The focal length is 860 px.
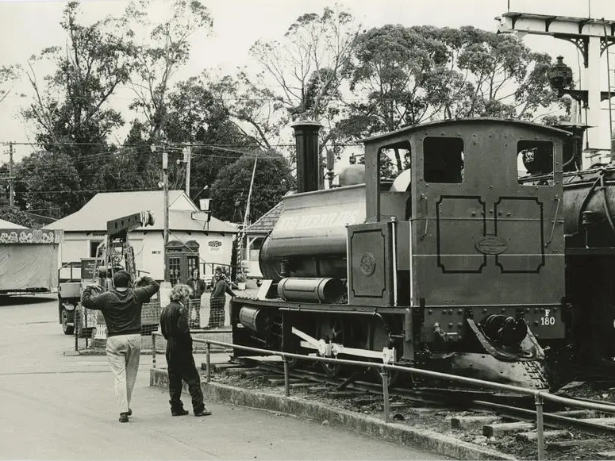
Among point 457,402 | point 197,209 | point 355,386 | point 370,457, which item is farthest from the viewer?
point 197,209

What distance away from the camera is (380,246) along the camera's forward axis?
33.0ft

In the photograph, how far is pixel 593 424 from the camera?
8048mm

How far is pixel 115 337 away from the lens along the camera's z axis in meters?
9.98

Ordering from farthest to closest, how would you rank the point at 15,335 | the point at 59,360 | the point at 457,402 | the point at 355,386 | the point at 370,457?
the point at 15,335 → the point at 59,360 → the point at 355,386 → the point at 457,402 → the point at 370,457

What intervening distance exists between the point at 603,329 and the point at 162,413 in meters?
6.27

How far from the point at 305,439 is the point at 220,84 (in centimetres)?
4281

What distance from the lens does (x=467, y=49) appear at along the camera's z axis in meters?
39.9

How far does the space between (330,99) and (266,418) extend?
33.8 metres

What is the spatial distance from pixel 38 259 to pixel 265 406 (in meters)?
28.0

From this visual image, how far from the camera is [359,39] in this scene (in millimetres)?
39401

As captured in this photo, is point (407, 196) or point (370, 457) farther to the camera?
point (407, 196)

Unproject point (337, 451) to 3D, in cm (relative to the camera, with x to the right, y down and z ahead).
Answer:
(28, 207, 801)

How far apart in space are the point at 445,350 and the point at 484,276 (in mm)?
962

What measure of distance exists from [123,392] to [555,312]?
16.9ft

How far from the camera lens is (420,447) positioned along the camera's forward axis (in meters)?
7.85

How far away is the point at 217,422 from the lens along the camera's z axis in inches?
385

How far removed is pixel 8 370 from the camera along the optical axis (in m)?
15.6

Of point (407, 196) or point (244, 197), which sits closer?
point (407, 196)

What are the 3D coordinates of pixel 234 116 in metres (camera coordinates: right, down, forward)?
(-4.22, -6.61, 49.57)

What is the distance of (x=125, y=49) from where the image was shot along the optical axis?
46.6 metres

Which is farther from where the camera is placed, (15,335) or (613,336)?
(15,335)

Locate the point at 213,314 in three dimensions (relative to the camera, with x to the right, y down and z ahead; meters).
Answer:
(-2.31, 2.06, 20.99)
